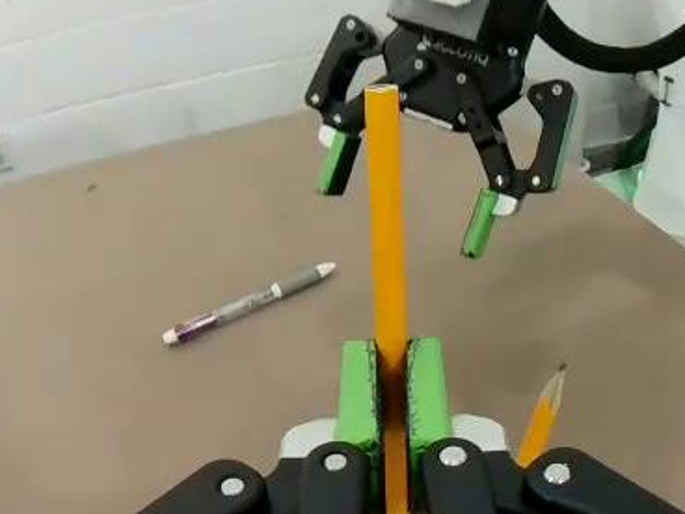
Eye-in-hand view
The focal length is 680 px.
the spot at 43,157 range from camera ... 146 cm
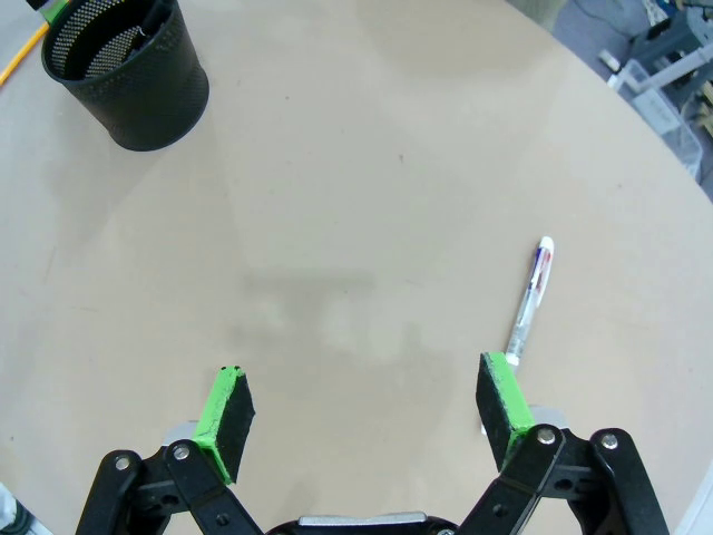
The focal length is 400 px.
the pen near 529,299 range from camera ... 25 cm
